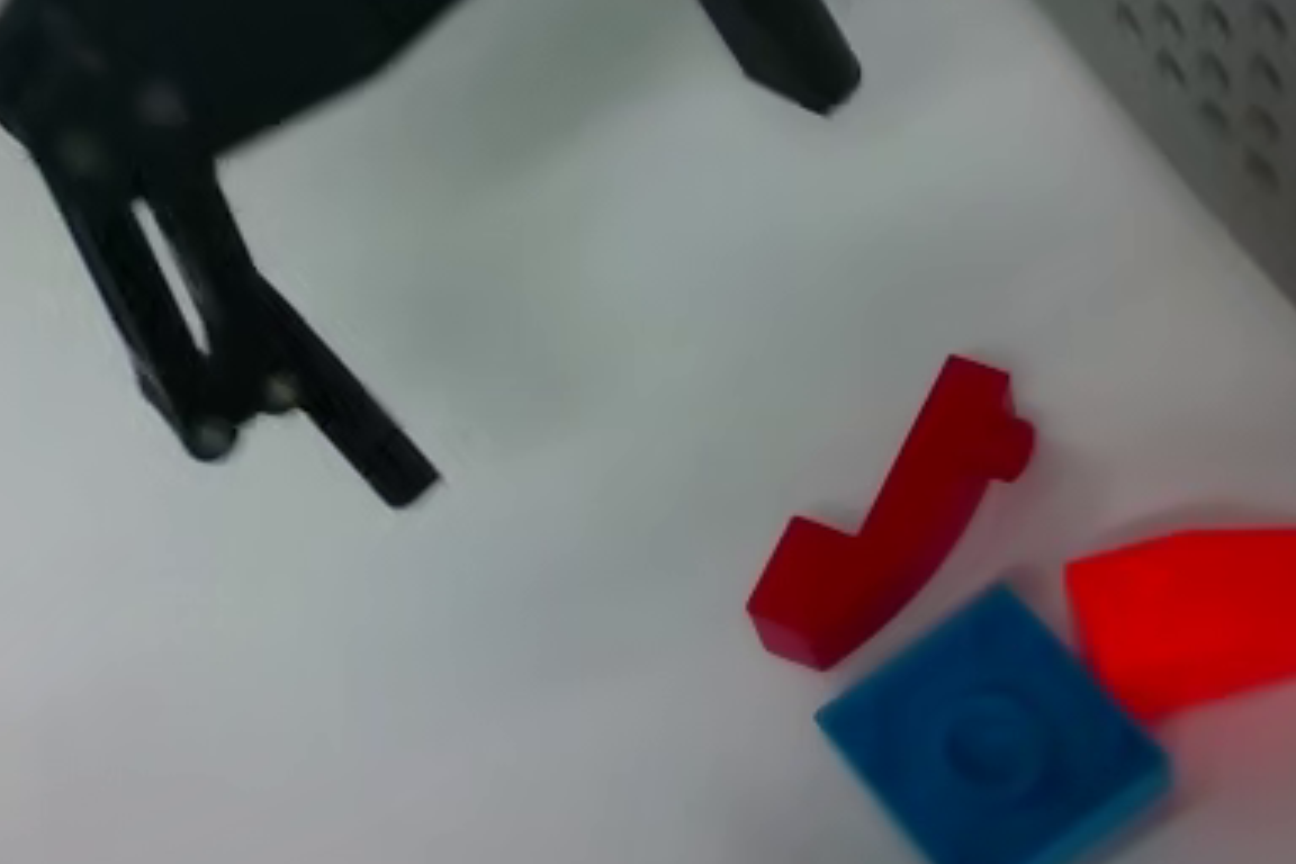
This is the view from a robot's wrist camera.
(1) What width must the gripper clear to close on the blue block?
Solution: 0.031 m
